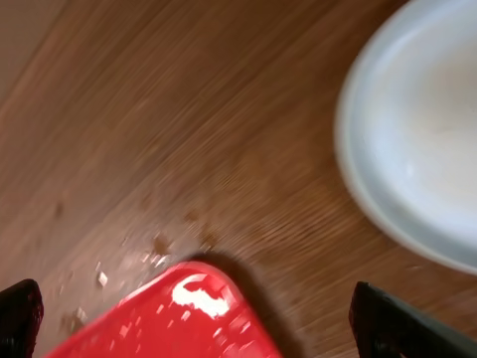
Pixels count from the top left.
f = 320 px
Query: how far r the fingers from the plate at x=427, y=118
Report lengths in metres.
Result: 0.218 metres
